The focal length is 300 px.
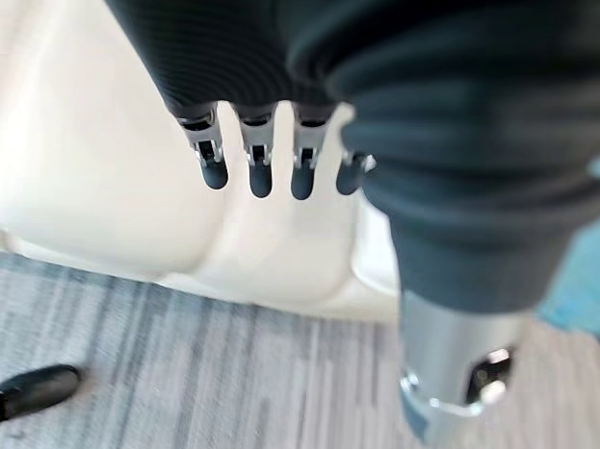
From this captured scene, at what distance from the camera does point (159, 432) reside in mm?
529

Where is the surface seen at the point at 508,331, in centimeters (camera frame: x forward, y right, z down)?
(6.0, 4.3, 2.2)

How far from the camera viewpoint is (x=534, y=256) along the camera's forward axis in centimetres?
5.3

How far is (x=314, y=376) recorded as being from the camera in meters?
0.727

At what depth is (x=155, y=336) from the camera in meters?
0.552

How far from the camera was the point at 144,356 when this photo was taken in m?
0.539

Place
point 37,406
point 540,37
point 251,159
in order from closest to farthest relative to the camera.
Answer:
point 540,37, point 251,159, point 37,406

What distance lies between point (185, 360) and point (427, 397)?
1.958ft

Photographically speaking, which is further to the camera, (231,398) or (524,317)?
(231,398)

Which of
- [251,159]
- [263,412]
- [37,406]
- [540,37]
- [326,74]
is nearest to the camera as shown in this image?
[540,37]

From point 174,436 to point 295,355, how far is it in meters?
0.283

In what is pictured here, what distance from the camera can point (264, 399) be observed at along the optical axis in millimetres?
644

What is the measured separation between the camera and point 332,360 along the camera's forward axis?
2.507ft

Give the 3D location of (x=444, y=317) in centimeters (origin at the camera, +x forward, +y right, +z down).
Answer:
(6.2, 3.0, 2.0)

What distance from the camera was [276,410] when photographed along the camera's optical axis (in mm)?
658

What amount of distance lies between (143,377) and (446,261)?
62.5 cm

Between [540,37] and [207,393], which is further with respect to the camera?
[207,393]

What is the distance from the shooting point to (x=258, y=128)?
139 mm

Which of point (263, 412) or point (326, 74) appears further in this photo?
point (263, 412)

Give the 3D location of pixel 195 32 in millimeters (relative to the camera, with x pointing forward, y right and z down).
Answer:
(63, -21, -38)

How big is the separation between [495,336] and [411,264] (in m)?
0.022
